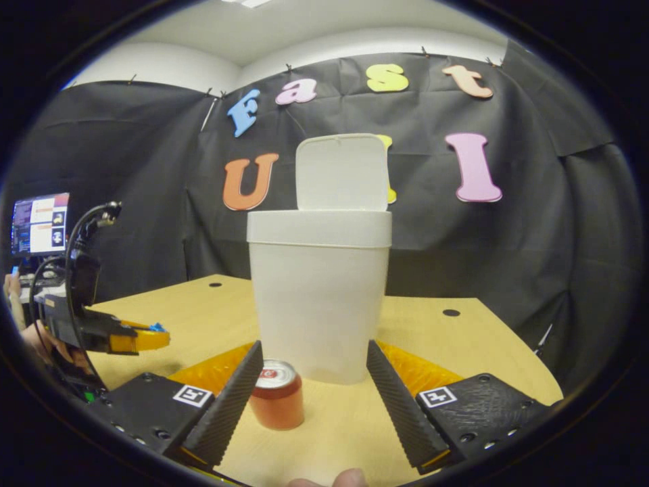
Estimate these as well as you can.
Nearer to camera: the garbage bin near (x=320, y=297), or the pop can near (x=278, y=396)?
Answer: The pop can is nearer the lens.
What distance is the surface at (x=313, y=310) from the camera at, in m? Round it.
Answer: 0.25 meters or so.
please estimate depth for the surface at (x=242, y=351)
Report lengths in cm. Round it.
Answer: The depth is 12 centimeters.
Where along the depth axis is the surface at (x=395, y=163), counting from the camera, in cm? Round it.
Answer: I'd estimate 67 centimeters.
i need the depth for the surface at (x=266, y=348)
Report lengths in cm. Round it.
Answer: 29 centimeters from the camera.
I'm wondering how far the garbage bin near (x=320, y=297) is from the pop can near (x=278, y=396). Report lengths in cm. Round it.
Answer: ~14 centimeters
